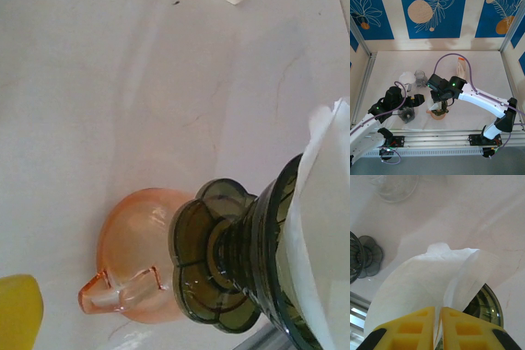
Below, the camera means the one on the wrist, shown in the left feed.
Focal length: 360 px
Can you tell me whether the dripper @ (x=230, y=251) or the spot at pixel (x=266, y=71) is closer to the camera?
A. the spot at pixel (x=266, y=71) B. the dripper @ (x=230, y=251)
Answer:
B. the dripper @ (x=230, y=251)
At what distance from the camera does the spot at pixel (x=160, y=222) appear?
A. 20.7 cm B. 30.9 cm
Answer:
B. 30.9 cm
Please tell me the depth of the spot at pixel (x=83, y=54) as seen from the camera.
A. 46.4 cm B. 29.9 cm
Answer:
B. 29.9 cm
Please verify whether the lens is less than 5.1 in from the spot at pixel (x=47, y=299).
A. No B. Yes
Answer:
A. No
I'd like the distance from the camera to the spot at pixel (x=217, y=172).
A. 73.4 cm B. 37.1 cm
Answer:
B. 37.1 cm
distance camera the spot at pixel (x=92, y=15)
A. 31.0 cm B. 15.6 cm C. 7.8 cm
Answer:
A. 31.0 cm
